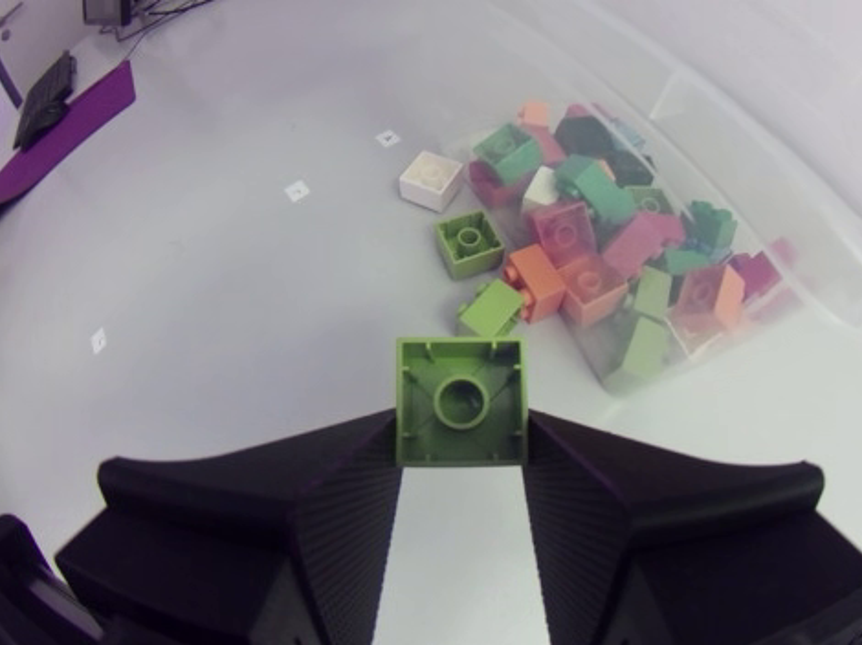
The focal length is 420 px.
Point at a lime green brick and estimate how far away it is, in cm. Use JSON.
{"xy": [490, 314], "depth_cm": 20.9}
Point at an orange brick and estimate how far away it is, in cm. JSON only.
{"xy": [530, 275], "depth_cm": 22.0}
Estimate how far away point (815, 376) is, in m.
0.23
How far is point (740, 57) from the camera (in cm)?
34.5
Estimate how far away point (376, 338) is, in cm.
23.4
